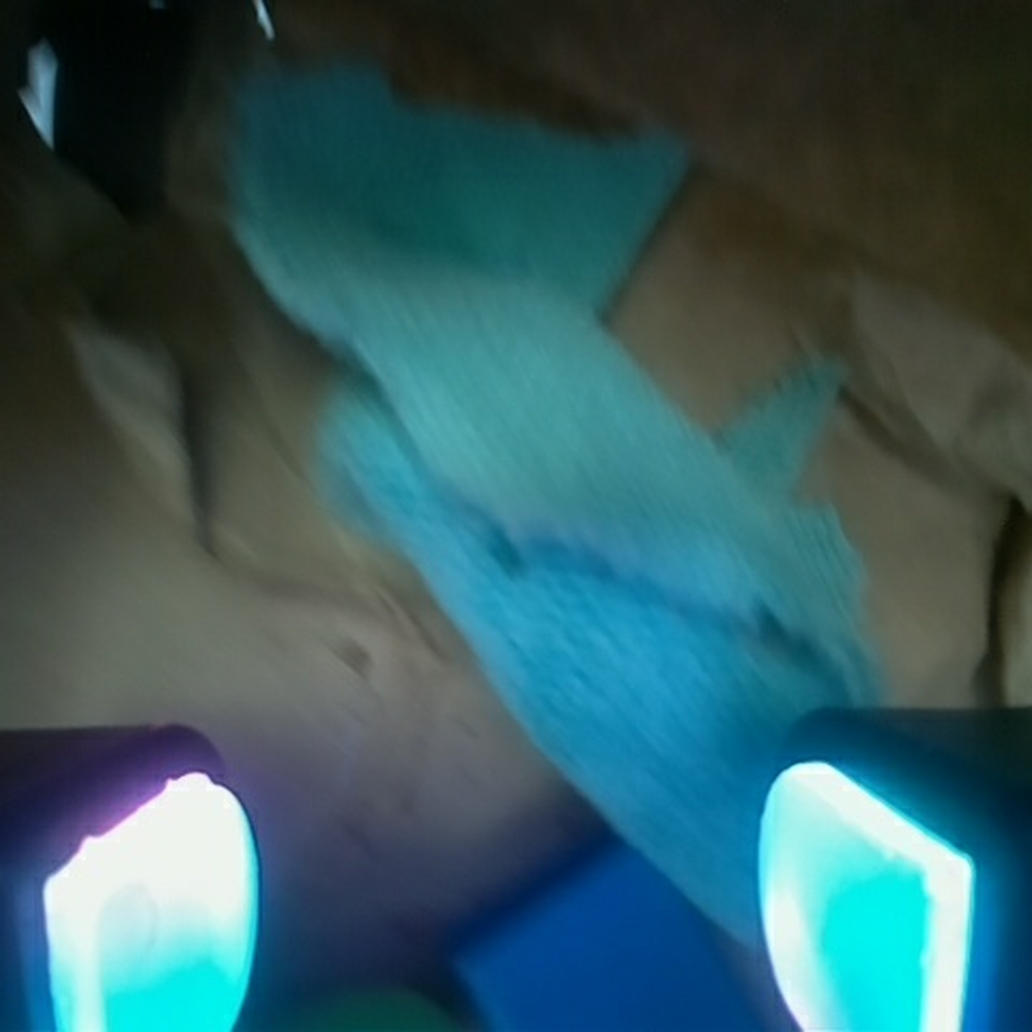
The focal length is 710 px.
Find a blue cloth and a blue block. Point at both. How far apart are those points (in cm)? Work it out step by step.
Blue cloth: at (560, 538), depth ≈ 7.7 cm
Blue block: at (581, 947), depth ≈ 9.0 cm
Gap in the image plane ≈ 5.4 cm
Depth gap = 9.0 - 7.7 = 1.3 cm
Distance = sqrt(gap in the image plane^2 + depth gap^2) = sqrt(5.4^2 + 1.3^2) = 5.6 cm
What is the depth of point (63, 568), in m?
0.10
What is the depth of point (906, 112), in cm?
8.6
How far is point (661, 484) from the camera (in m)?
0.08
